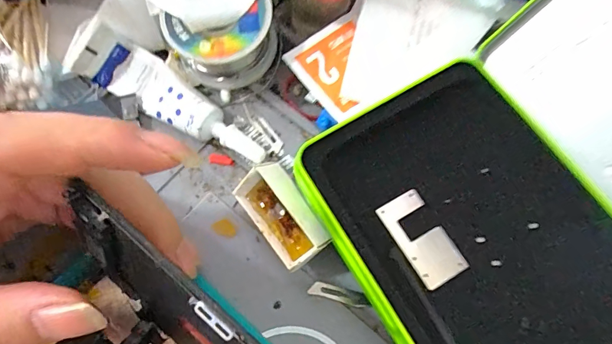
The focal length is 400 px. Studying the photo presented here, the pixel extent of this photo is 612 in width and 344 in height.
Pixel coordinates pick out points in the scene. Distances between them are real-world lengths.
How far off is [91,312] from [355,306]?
112 mm

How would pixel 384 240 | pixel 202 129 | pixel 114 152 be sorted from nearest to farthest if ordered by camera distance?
pixel 114 152, pixel 384 240, pixel 202 129

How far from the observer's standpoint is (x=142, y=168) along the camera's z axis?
0.393 feet

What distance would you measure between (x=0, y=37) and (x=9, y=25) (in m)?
0.011

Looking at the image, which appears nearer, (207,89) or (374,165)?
(374,165)

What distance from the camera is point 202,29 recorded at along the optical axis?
7.54 inches

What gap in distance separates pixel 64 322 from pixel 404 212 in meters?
0.130

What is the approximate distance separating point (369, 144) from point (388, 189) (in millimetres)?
22

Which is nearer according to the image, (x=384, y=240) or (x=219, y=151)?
(x=384, y=240)

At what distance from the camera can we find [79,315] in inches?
4.72

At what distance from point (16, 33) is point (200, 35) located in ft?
0.331

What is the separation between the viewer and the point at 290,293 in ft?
0.618

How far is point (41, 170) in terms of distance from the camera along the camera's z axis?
11.5cm

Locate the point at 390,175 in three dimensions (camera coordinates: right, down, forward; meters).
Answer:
(0.038, 0.001, 0.179)

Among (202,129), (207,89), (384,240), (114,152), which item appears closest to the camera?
(114,152)

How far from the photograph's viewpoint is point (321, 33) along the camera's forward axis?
0.213m

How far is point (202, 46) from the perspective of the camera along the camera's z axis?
0.193 metres

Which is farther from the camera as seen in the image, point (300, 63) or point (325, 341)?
point (300, 63)

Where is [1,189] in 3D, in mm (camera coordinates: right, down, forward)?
(-88, 5, 116)

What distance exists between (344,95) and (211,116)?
6.7cm

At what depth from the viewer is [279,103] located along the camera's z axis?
0.724 ft

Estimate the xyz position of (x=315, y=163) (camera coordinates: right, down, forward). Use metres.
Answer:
(0.004, -0.004, 0.175)

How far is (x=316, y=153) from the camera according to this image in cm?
17.7
